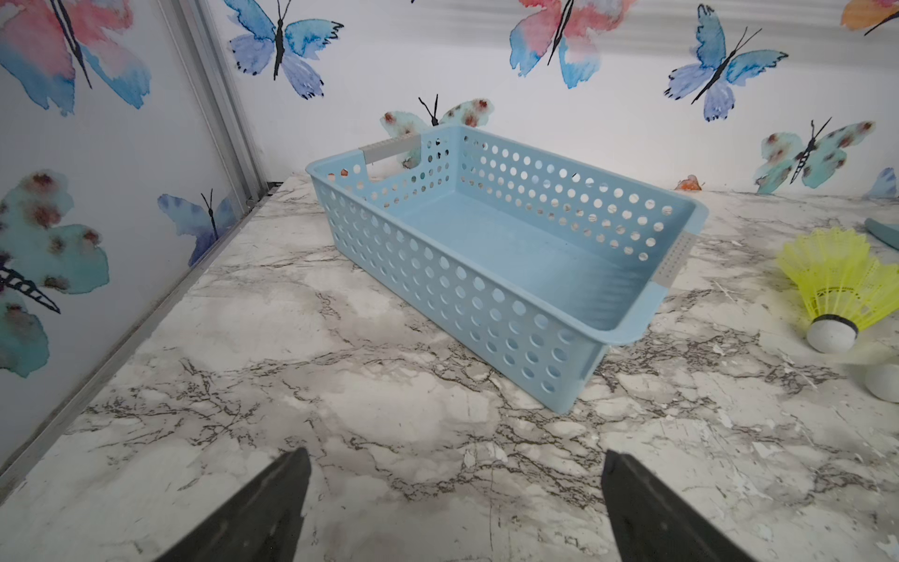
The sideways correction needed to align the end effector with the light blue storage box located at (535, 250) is 4 inches to the right.
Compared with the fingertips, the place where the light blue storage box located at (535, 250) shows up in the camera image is higher.
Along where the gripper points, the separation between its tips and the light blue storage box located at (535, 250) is 11 inches.
